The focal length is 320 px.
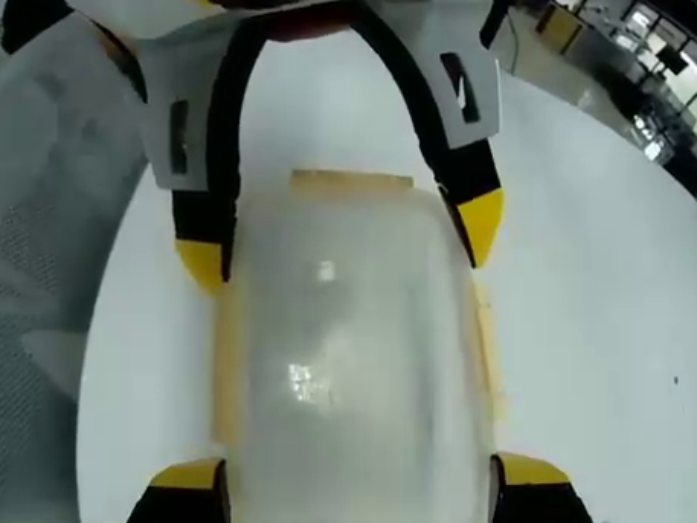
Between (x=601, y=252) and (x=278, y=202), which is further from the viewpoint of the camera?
(x=601, y=252)

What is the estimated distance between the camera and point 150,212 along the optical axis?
215 mm

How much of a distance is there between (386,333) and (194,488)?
0.411 ft

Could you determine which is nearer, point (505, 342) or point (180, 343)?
point (180, 343)

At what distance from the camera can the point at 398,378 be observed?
16.2 cm

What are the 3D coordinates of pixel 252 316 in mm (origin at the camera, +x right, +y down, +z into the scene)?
(-51, 28, 165)

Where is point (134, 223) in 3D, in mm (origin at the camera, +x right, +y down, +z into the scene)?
(-163, -35, 209)

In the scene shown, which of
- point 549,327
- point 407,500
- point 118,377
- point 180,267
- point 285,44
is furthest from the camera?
point 285,44

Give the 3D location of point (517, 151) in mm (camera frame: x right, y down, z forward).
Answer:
(192, -133, 323)

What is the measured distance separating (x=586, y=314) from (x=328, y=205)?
245 millimetres

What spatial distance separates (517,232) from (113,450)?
0.353 meters

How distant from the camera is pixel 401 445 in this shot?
0.144m

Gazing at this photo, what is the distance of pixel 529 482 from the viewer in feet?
0.224

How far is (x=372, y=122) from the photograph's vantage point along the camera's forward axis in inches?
11.58

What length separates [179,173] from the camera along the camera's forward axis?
0.106 m

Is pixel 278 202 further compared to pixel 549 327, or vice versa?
pixel 549 327

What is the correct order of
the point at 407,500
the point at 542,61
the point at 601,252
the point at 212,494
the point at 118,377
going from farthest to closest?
the point at 542,61, the point at 601,252, the point at 118,377, the point at 407,500, the point at 212,494

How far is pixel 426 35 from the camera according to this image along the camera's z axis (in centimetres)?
7.8

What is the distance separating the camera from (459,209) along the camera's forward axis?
0.116 m

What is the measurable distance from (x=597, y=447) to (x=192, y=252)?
0.322 metres

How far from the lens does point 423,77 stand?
0.289 ft

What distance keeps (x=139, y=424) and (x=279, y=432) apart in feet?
0.308

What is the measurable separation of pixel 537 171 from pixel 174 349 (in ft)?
1.261
